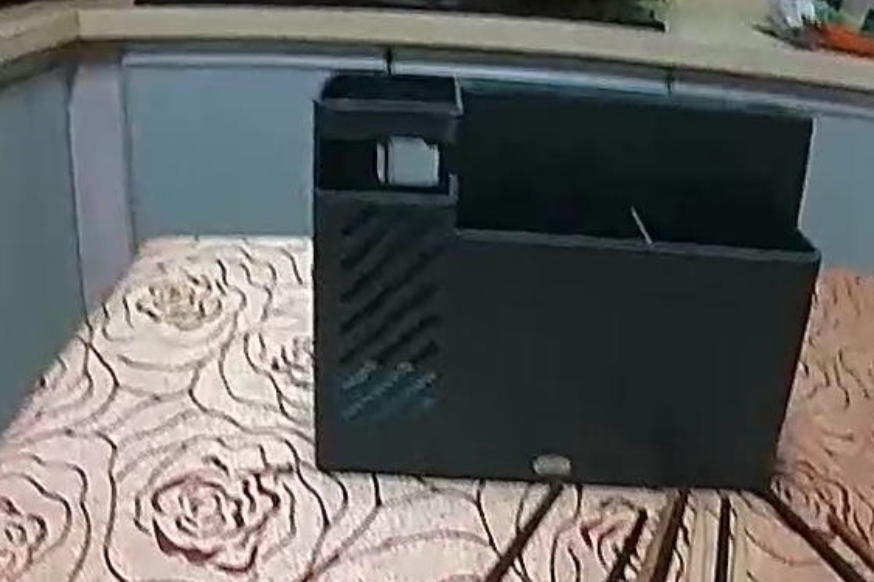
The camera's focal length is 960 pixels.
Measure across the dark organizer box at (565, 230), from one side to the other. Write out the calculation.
True size ≈ 16.6 cm
Edges: (555, 477), (572, 91)
Size in pixels = √((572 - 555)² + (477 - 91)²) = 386 px
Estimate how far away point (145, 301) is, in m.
0.596
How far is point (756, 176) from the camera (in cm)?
38.5
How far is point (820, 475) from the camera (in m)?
0.419
